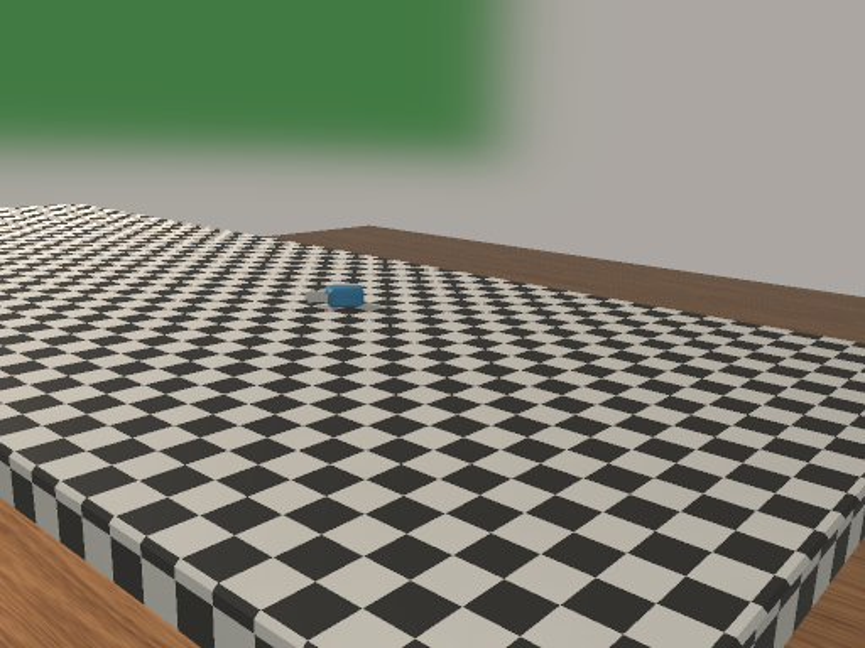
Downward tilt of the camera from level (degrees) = 14
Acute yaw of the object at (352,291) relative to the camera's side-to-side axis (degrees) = 18
